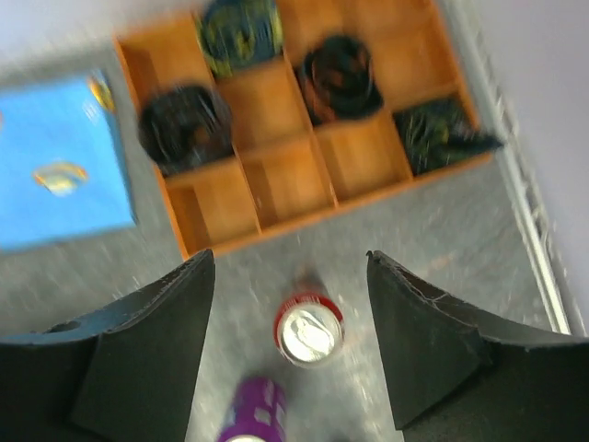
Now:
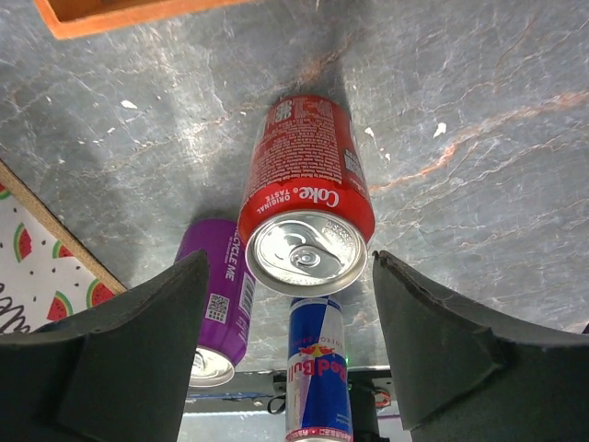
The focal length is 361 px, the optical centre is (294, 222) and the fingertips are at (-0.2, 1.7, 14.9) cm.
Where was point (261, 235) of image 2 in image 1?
[286, 325]
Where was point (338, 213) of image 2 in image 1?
[325, 304]
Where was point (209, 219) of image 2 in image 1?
[250, 378]
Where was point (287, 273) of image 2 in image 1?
[302, 351]
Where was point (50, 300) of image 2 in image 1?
out of view
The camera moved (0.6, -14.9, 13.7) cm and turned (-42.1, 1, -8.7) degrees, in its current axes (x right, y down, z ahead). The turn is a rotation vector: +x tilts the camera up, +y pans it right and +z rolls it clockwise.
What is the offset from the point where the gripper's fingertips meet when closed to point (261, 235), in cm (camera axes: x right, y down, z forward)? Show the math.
In image 1: (286, 325)
Lens distortion: small
Corrected for the turn = (286, 325) rotated by (42.1, -1, 8.7) degrees = (284, 42)
Parallax in y = 42 - 235 = -193 px
Pixels from centre = 42 - 222 = -180 px
Depth = (focal length * move down - pixels from centre * move ahead) / parallax = (361 * (-14.9) - (-180) * 13.7) / (-193) = (-5378.9 - (-2466)) / (-193) = -2912.9 / (-193) = 15.1 cm
Right of the camera = (x - centre x) * depth / focal length = (261 - 294) * 15.1 / 361 = -1.4 cm
Down from the camera = (y - centre y) * depth / focal length = (235 - 222) * 15.1 / 361 = 0.5 cm
Offset = (right, down, depth) - fingertips = (-1.4, 0.5, 15.1) - (-0.2, 1.7, 14.9) = (-1.2, -1.2, 0.2) cm
Between the fingers? maybe
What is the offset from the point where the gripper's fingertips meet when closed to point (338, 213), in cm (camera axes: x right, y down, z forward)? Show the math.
In image 1: (325, 304)
Lens distortion: small
Corrected for the turn = (325, 304) rotated by (42.1, -1, 8.7) degrees = (330, 25)
Parallax in y = 25 - 213 = -188 px
Pixels from centre = 25 - 222 = -197 px
Depth = (focal length * move down - pixels from centre * move ahead) / parallax = (361 * (-14.9) - (-197) * 13.7) / (-188) = (-5378.9 - (-2698.9)) / (-188) = -2680 / (-188) = 14.3 cm
Right of the camera = (x - centre x) * depth / focal length = (338 - 294) * 14.3 / 361 = 1.7 cm
Down from the camera = (y - centre y) * depth / focal length = (213 - 222) * 14.3 / 361 = -0.4 cm
Offset = (right, down, depth) - fingertips = (1.7, -0.4, 14.3) - (-0.2, 1.7, 14.9) = (1.9, -2.1, -0.6) cm
Between the fingers? maybe
